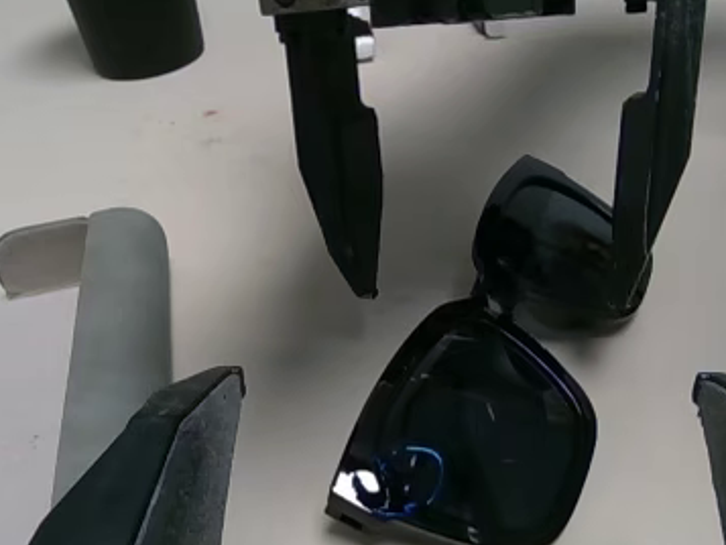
Work out how far the sunglasses at (478, 430) is from the camera's viewpoint. 18.3 cm
Estimate the true distance between the point at (649, 505) and the sunglasses at (478, 430). 4.1 cm
Tell me the distance from the viewpoint to the point at (649, 505). 17.2 cm
